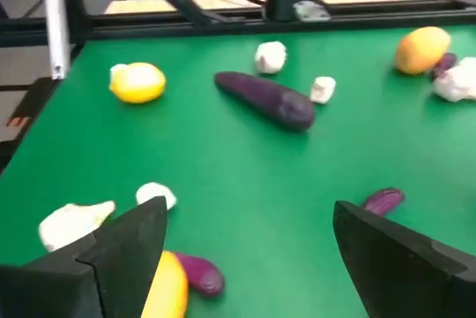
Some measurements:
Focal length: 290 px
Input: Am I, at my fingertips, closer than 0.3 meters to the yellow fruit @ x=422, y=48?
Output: No
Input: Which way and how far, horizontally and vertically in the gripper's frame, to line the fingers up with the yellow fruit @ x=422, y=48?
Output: Right by 0.25 meters, then up by 0.06 meters
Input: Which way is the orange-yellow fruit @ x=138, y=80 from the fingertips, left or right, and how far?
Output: Left by 0.13 meters
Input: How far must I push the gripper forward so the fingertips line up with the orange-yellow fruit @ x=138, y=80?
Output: 0.29 meters
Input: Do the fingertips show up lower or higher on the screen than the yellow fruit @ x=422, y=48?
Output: Lower
